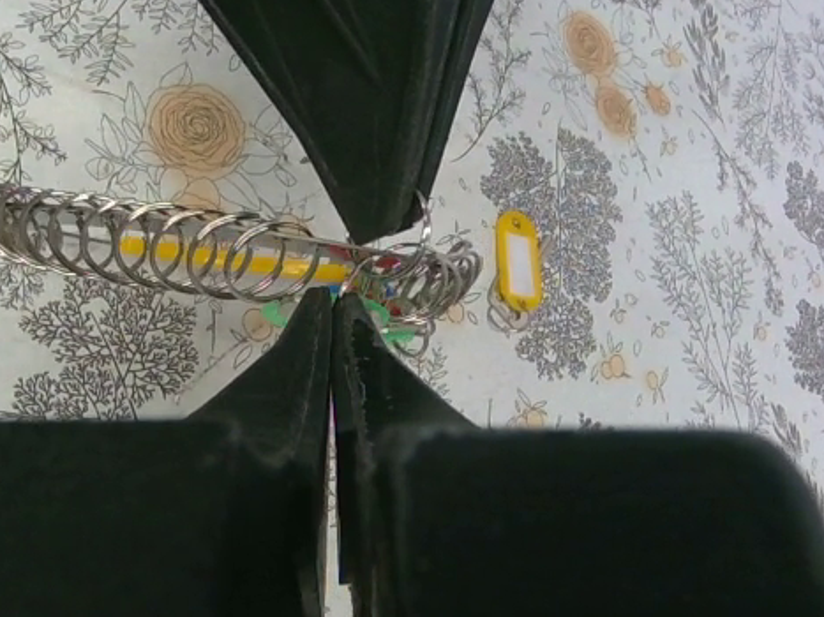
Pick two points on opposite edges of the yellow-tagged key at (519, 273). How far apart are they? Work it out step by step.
Physical span: about 4.8 cm
Endpoints: (516, 211), (521, 310)
Apparent span = sqrt((521 - 516)^2 + (310 - 211)^2) = 99 px
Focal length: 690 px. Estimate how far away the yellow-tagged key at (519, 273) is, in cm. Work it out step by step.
Distance from the camera = focal length * physical span / apparent span = 690 * 4.8 / 99 = 33.5 cm
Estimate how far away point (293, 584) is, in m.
0.06
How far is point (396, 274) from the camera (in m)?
0.16
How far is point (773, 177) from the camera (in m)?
0.43
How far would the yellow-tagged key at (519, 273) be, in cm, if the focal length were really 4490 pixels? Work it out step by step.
Distance from the camera = focal length * physical span / apparent span = 4490 * 4.8 / 99 = 217.7 cm
